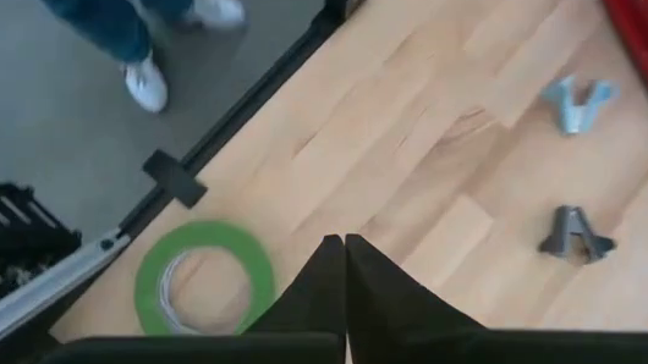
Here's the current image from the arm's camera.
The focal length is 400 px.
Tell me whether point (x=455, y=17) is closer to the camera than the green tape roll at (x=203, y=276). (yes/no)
no

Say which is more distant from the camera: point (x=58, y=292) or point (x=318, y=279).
point (x=58, y=292)

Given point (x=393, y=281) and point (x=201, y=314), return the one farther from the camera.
point (x=201, y=314)

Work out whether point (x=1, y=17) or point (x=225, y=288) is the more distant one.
point (x=1, y=17)

